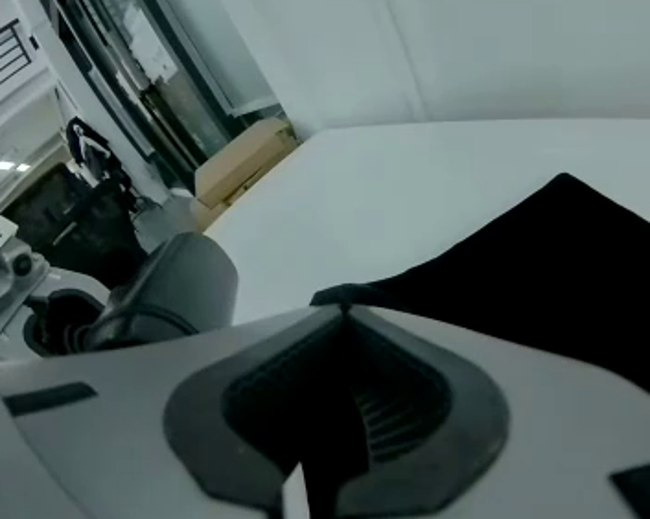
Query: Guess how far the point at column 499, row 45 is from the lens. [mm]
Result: The point at column 499, row 45 sits about 290 millimetres away.
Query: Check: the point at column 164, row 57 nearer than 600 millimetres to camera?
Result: nope
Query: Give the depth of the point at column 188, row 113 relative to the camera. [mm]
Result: The point at column 188, row 113 sits about 1646 millimetres away.
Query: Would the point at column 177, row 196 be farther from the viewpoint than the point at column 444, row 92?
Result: yep
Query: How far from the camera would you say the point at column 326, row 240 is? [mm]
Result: Close to 385 millimetres.
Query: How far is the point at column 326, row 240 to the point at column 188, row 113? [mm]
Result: I get 1843 millimetres.
